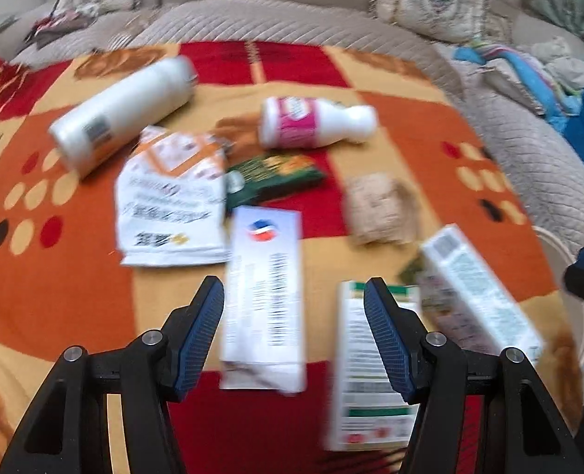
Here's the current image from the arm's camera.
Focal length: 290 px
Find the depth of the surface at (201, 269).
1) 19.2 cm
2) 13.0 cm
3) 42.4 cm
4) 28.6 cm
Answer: 1
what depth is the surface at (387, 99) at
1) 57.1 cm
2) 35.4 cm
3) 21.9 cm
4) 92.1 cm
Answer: 2
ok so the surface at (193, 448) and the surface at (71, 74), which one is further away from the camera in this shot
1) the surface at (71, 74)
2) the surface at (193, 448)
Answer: 1
